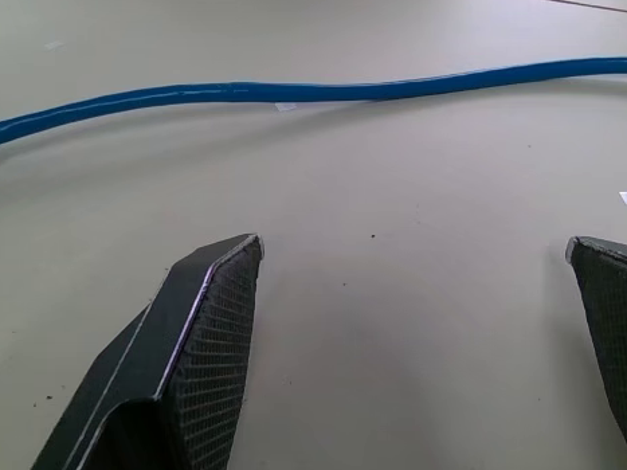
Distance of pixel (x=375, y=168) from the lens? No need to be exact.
0.13 meters

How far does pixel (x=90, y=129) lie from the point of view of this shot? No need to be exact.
0.14 meters

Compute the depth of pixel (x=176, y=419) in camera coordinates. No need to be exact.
0.06 meters

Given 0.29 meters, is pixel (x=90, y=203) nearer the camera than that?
yes

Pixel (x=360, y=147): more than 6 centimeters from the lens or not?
yes

